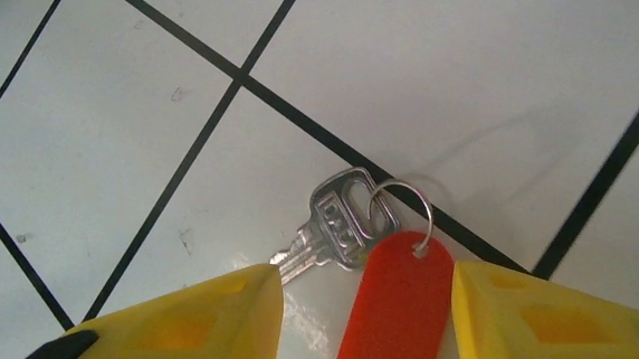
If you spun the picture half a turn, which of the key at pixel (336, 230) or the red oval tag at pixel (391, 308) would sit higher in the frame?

the red oval tag

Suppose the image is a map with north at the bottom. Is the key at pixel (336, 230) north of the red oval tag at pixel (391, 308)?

no

